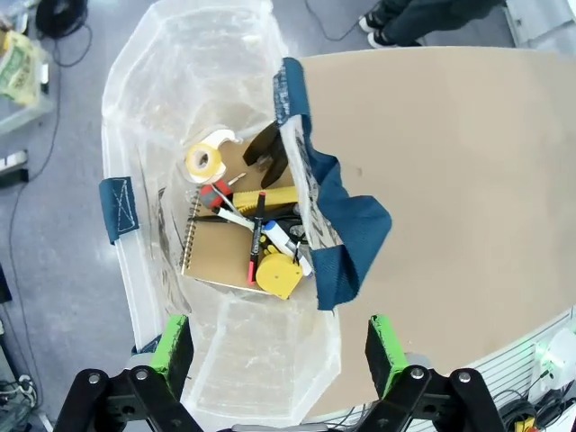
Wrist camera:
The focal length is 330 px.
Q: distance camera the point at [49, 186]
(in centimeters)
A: Roughly 126.2 cm.
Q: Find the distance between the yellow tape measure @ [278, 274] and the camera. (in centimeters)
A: Roughly 43.2 cm from the viewpoint.
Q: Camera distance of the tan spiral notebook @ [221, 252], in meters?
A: Depth: 0.453 m.
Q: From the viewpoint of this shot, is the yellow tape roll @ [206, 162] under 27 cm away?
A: nope
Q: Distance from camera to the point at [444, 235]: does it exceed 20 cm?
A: yep
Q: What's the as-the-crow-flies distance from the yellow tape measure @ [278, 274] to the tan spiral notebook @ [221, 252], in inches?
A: roughly 3.5 in
